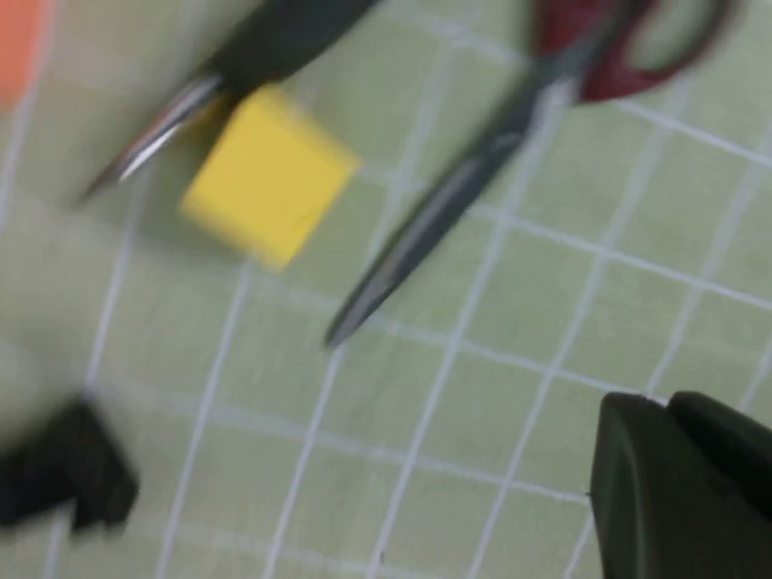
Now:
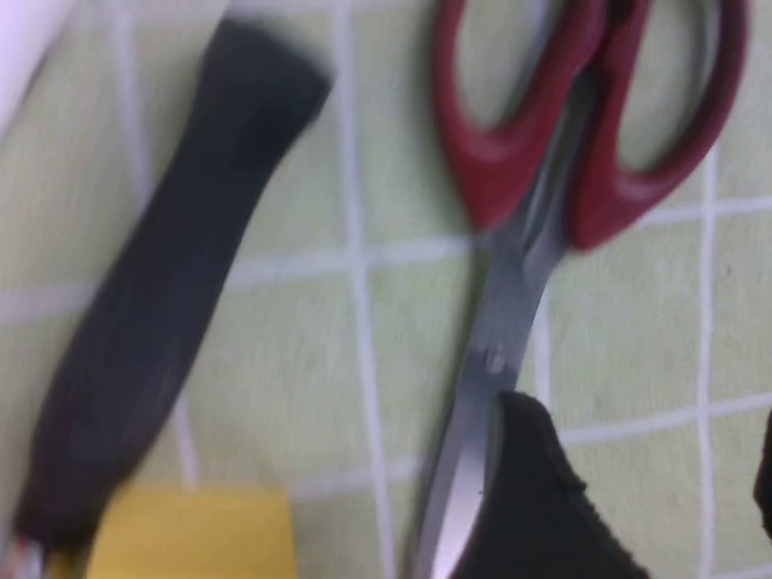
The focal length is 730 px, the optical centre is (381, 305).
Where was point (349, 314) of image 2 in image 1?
[428, 87]
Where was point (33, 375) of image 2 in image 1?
[233, 30]
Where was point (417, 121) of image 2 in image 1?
out of view
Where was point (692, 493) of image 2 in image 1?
[579, 315]
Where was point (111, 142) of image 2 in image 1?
out of view
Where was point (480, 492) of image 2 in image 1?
[453, 245]
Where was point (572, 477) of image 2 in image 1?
on the gripper
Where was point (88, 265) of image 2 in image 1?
out of view
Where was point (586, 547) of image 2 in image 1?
on the gripper
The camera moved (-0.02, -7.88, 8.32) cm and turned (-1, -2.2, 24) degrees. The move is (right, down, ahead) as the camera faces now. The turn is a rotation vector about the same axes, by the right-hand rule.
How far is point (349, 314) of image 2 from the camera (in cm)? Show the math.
Same point in image 1: (428, 87)
Lens distortion: small
Corrected for the turn = (428, 87) rotated by (1, 2.2, -24) degrees = (360, 67)
Disparity in y = 67 − 314 = -247 px
Pixels from centre = 67 − 305 = -238 px
Depth = (focal length × move down − pixels from centre × move ahead) ÷ disparity = (730 × (-7.88) − (-238) × 8.32) ÷ (-247) = (-5752.4 − (-1980.16)) ÷ (-247) = -3772.24 ÷ (-247) = 15.3 cm
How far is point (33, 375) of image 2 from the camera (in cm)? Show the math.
Same point in image 1: (233, 30)
Lens distortion: small
Corrected for the turn = (233, 30) rotated by (1, 2.2, -24) degrees = (159, 97)
Disparity in y = 97 − 375 = -278 px
Pixels from centre = 97 − 305 = -208 px
Depth = (focal length × move down − pixels from centre × move ahead) ÷ disparity = (730 × (-7.88) − (-208) × 8.32) ÷ (-278) = (-5752.4 − (-1730.56)) ÷ (-278) = -4021.84 ÷ (-278) = 14.5 cm
